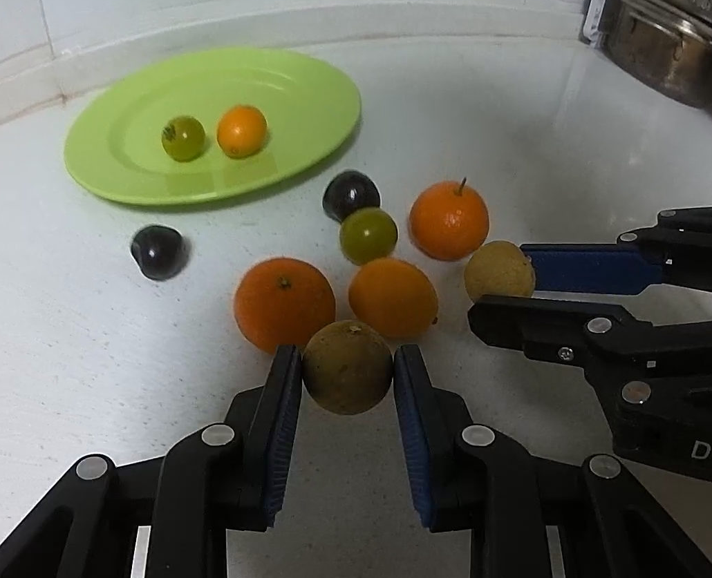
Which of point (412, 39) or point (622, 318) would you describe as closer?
point (622, 318)

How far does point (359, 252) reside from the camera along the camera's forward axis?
19.2 centimetres

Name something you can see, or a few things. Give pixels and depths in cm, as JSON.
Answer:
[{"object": "green fruit", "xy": [183, 137], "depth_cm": 22.4}, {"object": "brown fruit", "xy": [348, 367], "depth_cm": 10.8}, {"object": "green plate", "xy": [297, 83], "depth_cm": 30.0}, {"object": "wall upstand", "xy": [282, 21], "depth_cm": 34.7}, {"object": "small orange", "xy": [241, 130], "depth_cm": 22.5}]

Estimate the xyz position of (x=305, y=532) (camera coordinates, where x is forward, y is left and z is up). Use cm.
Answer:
(12.7, 1.6, -8.4)

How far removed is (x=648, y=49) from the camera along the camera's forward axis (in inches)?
15.57

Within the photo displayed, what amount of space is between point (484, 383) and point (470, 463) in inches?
3.87

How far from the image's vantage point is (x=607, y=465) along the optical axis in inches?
2.56

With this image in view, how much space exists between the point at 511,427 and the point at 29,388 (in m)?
0.206

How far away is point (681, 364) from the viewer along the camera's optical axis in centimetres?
8.3

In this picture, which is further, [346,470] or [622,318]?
[346,470]

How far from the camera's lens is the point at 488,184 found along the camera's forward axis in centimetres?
24.8

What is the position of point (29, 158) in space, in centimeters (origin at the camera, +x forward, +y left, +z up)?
(24.6, 25.4, 9.4)

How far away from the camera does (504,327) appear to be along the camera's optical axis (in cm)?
12.9

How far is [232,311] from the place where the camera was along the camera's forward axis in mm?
181

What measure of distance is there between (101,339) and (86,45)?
12.01 inches

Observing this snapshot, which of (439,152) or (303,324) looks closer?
(303,324)

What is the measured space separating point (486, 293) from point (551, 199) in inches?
5.72

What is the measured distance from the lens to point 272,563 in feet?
0.391
